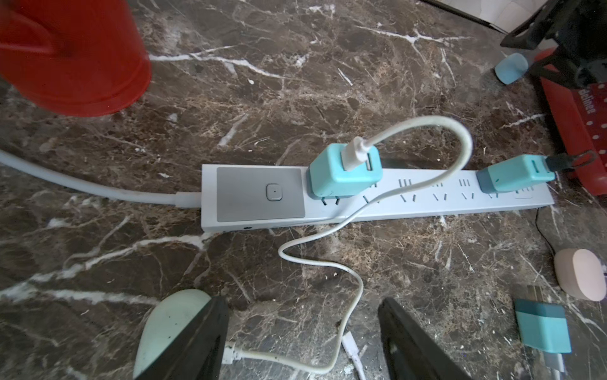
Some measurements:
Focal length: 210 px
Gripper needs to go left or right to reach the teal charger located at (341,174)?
Right
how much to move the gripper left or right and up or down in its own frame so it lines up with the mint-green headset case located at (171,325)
Left 7.7 centimetres, down 3.7 centimetres
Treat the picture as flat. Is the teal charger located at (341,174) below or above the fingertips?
Above
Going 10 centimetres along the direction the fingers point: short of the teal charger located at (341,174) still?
No
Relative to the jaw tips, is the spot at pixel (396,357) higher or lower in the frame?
Lower
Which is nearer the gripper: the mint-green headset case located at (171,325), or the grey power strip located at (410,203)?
The mint-green headset case
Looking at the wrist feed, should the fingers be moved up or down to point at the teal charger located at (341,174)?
Up
